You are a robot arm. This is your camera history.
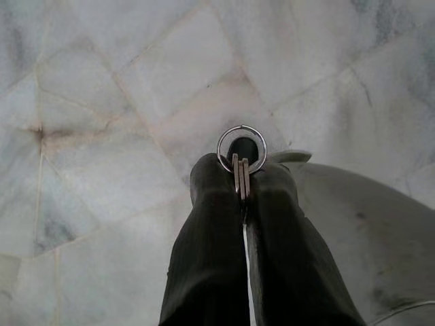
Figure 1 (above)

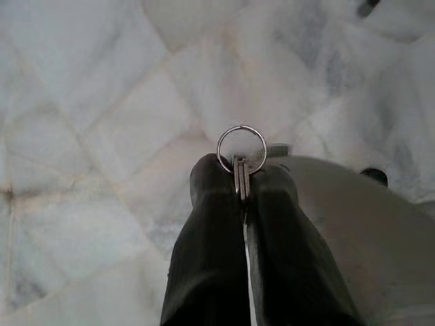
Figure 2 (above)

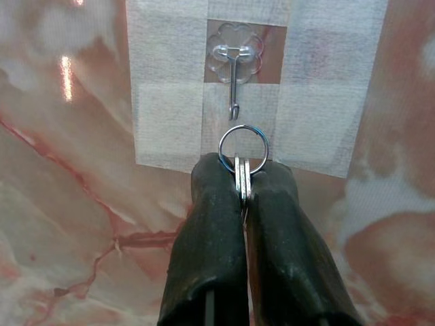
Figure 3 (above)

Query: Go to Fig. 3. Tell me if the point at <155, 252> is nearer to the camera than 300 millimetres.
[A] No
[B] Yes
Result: [B] Yes
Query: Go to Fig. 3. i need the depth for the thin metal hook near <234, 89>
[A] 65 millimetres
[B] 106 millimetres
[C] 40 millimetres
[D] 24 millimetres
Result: [B] 106 millimetres
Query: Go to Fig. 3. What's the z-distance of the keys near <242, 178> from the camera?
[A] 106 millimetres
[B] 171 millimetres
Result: [A] 106 millimetres
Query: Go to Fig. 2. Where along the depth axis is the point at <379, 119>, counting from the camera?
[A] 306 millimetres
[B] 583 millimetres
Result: [B] 583 millimetres
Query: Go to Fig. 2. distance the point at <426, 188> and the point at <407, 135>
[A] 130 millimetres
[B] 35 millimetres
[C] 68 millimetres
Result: [A] 130 millimetres
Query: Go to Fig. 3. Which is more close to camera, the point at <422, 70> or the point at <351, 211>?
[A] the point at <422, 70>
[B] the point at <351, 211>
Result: [A] the point at <422, 70>
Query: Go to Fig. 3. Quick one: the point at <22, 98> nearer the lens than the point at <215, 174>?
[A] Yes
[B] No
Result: [B] No
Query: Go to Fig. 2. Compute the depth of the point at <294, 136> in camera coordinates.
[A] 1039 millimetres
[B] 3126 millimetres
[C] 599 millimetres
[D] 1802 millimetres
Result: [C] 599 millimetres
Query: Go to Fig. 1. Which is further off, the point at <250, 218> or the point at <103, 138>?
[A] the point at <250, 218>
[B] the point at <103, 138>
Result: [B] the point at <103, 138>
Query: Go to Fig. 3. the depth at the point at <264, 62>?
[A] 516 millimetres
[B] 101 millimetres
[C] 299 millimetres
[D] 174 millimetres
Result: [B] 101 millimetres
